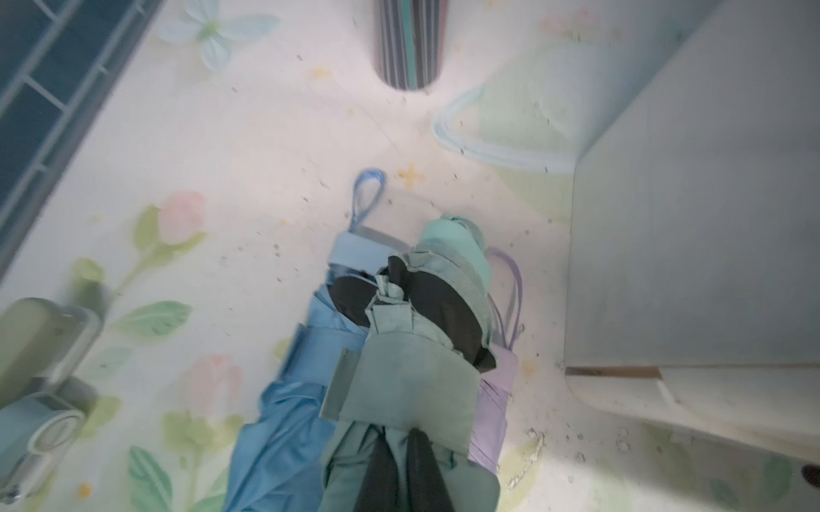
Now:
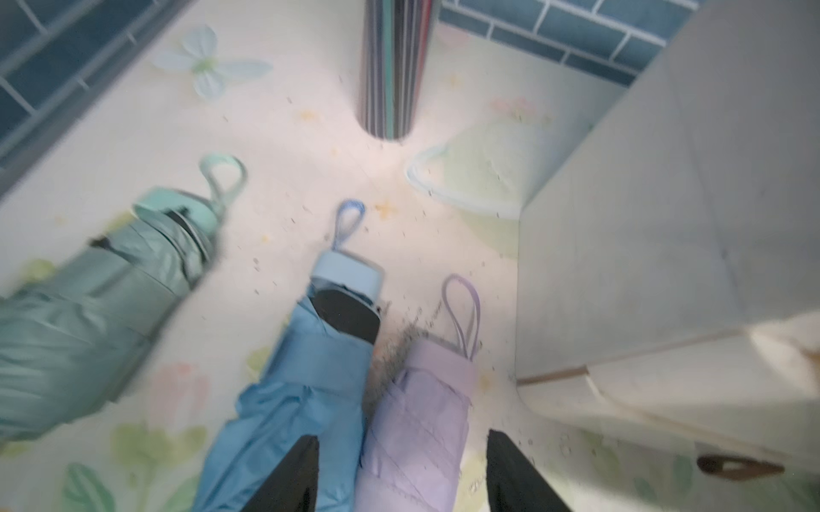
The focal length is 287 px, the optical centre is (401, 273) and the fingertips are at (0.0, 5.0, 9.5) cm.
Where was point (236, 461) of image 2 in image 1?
[256, 465]
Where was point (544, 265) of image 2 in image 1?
[606, 233]
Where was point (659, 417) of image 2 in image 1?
[760, 433]
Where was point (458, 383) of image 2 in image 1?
[495, 378]
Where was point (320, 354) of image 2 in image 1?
[338, 351]
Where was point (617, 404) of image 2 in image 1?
[700, 415]
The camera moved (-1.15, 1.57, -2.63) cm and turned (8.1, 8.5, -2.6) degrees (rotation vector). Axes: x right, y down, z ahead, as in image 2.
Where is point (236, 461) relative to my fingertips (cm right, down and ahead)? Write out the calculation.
Match in image 1: (256, 465)
Lens distortion: small
With the camera's turn undone = (256, 465) rotated by (-8.1, -8.5, 2.6) degrees = (163, 546)
Disparity in y = 546 − 461 = 85 px
Pixels from centre = 546 − 273 = 273 px
Depth = (focal length × move down − pixels from centre × move ahead) / disparity = (287 × 1.57 − 273 × (-2.63)) / 85 = (450.59 − (-717.99)) / 85 = 1168.58 / 85 = 13.7 cm
Right of the camera ≈ -7.8 cm
Down from the camera ≈ 8.3 cm
From the fingertips = (right, down, depth) − fingertips = (-7.8, 8.3, 13.7) − (0.0, 5.0, 9.5) = (-7.8, 3.3, 4.2) cm
Between the fingers? no
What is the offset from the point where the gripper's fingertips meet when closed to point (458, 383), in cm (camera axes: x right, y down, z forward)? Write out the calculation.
Match in image 1: (495, 378)
Lens distortion: small
With the camera's turn undone = (495, 378) rotated by (-8.1, -8.5, 2.6) degrees = (448, 425)
Disparity in y = 425 − 383 = 42 px
Pixels from centre = 425 − 273 = 152 px
Depth = (focal length × move down − pixels from centre × move ahead) / disparity = (287 × 1.57 − 152 × (-2.63)) / 42 = (450.59 − (-399.76)) / 42 = 850.35 / 42 = 20.2 cm
Right of the camera ≈ 4.1 cm
Down from the camera ≈ 7.3 cm
From the fingertips = (right, down, depth) − fingertips = (4.1, 7.3, 20.2) − (0.0, 5.0, 9.5) = (4.1, 2.3, 10.7) cm
Between the fingers? no
